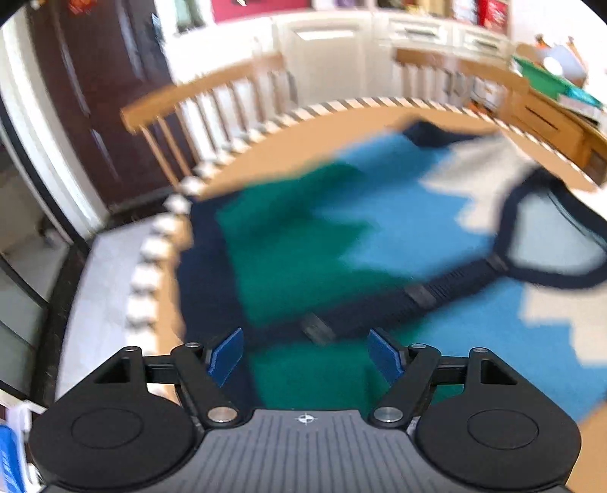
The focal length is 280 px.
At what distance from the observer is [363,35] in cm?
88.7

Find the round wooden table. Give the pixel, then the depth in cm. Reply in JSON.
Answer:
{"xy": [304, 140], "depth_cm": 49.9}

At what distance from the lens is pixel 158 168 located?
1.609 m

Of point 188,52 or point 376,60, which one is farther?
point 376,60

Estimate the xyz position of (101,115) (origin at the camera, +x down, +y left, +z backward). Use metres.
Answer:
(-0.913, 1.259, -1.235)

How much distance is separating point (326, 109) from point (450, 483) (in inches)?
26.88

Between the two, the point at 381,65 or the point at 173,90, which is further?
the point at 381,65

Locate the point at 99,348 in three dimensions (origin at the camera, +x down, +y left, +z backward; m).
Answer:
(0.400, 0.968, -1.029)

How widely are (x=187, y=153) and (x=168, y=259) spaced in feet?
4.979

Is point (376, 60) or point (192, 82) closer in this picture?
point (192, 82)

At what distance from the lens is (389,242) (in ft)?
0.961

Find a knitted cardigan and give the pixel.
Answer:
[379,235]

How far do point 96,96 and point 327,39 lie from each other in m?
1.375

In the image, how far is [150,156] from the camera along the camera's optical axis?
1.537 m

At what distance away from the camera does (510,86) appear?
1.873 ft

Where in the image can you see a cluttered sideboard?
(550, 87)

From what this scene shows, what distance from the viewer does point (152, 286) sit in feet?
0.983

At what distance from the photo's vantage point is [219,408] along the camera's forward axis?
62mm

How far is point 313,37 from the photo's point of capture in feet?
2.876

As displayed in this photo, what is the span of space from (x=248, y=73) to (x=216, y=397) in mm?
800
